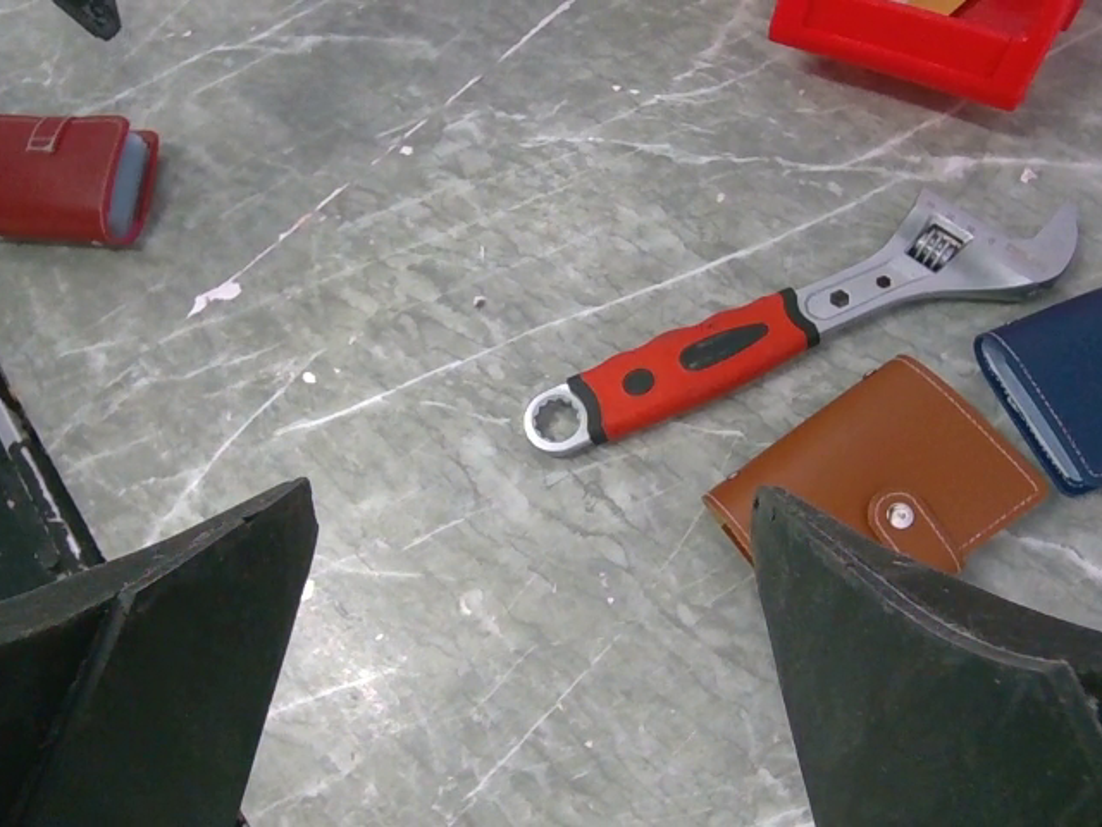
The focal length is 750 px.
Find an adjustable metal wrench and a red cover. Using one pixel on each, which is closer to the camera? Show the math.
Adjustable metal wrench: at (951, 257), depth: about 32.5 cm
Red cover: at (42, 159), depth: about 42.7 cm
Depths: 32.5 < 42.7
Closer to the camera: adjustable metal wrench
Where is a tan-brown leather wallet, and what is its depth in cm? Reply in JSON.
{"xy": [899, 460], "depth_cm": 29.0}
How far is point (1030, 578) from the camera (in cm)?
28.7
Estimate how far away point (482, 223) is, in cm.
39.4
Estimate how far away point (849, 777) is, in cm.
9.9
